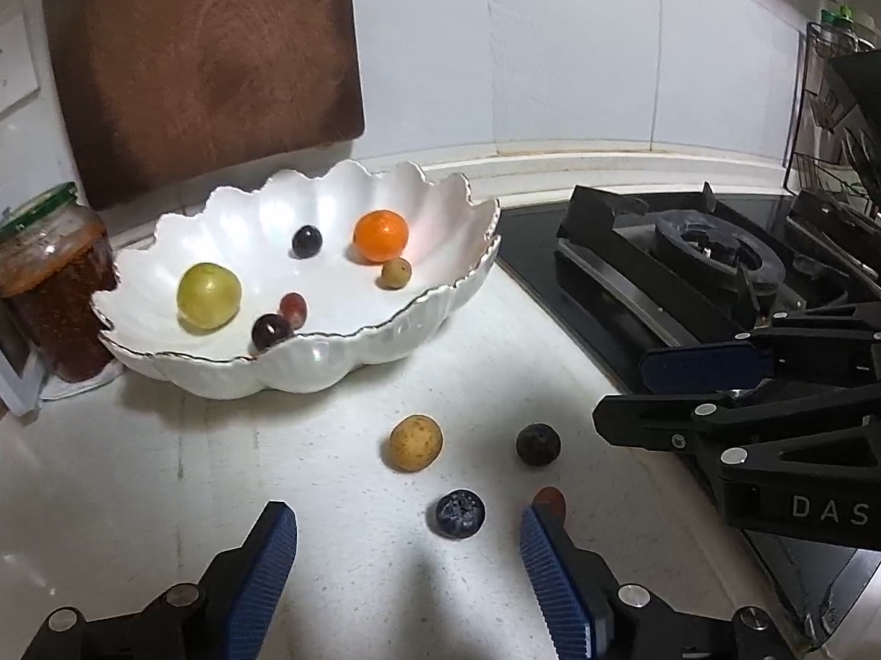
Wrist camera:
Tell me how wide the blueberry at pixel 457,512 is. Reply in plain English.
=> The blueberry at pixel 457,512: about 2.2 cm.
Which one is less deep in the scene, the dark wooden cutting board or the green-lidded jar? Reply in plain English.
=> Closer: the green-lidded jar
